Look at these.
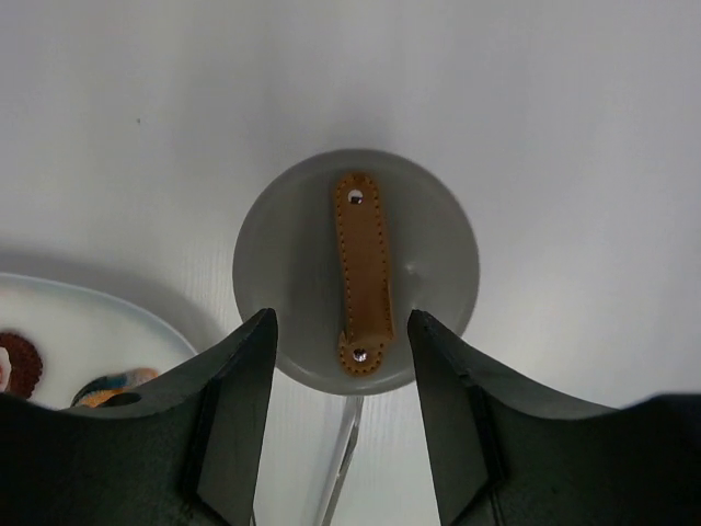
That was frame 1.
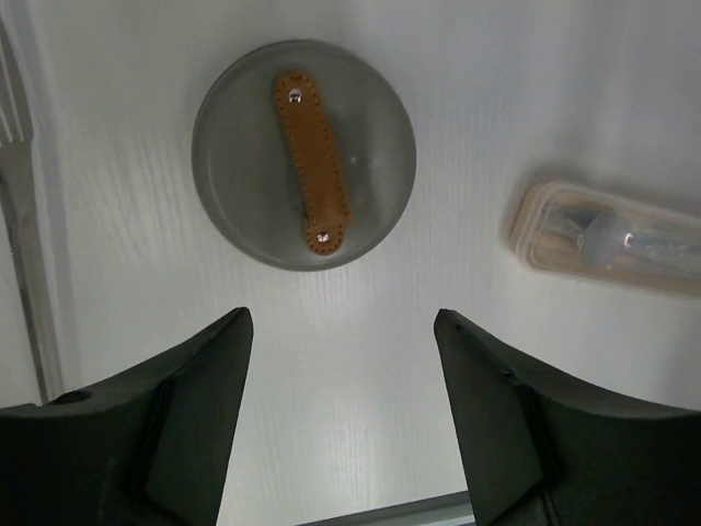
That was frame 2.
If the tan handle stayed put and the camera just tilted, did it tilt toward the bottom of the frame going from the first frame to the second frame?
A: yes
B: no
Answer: A
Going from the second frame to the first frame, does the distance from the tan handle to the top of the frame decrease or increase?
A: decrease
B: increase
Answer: B
